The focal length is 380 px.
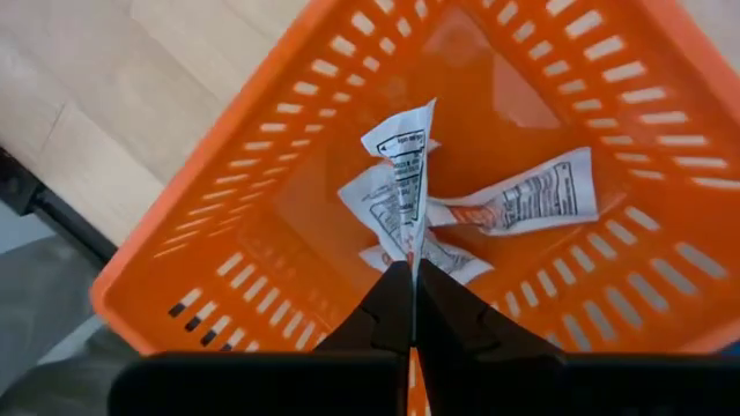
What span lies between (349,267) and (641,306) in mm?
98

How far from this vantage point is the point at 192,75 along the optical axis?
0.145 metres

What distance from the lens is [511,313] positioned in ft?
0.439

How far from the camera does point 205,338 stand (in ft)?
0.418

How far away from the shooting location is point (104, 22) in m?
0.145

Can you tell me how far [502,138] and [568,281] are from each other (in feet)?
0.172

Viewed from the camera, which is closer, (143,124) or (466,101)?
(466,101)

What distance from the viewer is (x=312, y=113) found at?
11.3 cm

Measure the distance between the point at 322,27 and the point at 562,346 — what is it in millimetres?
107

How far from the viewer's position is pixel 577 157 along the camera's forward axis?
0.124 meters

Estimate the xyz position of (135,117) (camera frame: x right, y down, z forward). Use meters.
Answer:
(-0.097, -0.039, 0.155)

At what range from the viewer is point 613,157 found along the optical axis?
4.71 inches

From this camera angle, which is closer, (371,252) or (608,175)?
(608,175)

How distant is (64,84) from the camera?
0.157m

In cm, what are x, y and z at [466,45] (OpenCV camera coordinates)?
(3.1, -5.4, 12.2)

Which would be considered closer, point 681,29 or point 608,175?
point 681,29

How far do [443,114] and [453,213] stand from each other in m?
0.035
